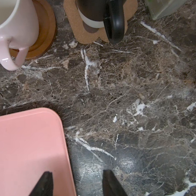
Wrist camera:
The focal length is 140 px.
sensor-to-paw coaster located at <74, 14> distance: 24.5 cm
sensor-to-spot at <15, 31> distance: 15.6 cm
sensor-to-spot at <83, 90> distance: 25.6 cm
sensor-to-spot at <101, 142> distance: 26.1 cm
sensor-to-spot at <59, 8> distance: 24.8 cm
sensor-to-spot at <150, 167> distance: 27.2 cm
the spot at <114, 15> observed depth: 16.3 cm
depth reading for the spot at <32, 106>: 24.7 cm
